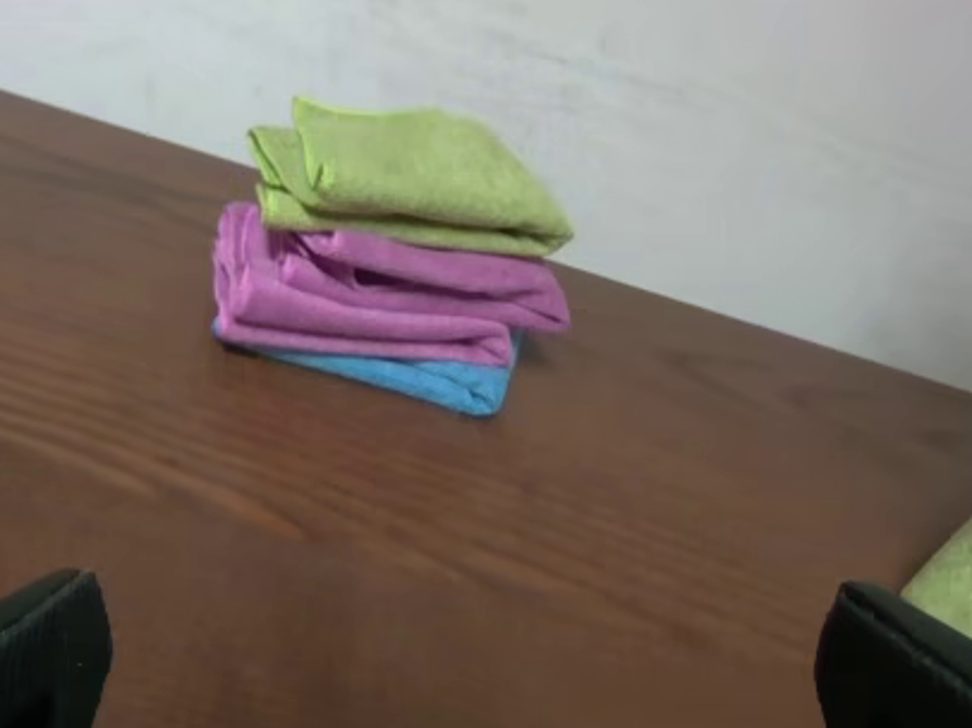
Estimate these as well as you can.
### Left or right: where is the cloth at 412,178 relative to the jaws?
Left

### I want to know how far the cloth at 412,178 is from the camera. Use centimeters.
About 39 centimeters

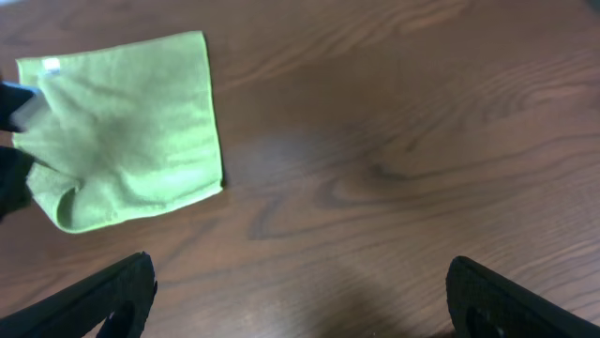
### Left or right: where is the cloth at 119,140 relative to the jaws?
Left

### I want to know how far the cloth at 119,140 is from the camera. Use centimeters.
About 43 centimeters

